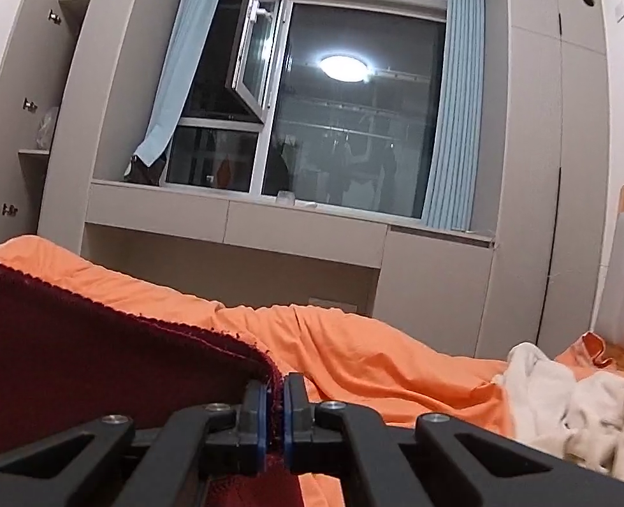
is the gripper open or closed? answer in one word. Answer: closed
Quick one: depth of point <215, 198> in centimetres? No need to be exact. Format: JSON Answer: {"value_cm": 201}
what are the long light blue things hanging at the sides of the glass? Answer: they're curtains.
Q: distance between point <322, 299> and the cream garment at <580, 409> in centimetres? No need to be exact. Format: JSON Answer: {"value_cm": 147}
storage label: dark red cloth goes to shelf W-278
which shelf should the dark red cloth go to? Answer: it should go to shelf W-278.
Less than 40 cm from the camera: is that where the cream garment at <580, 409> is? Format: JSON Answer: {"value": false}
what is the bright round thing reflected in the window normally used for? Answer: it's a light, normally used to light up the room.
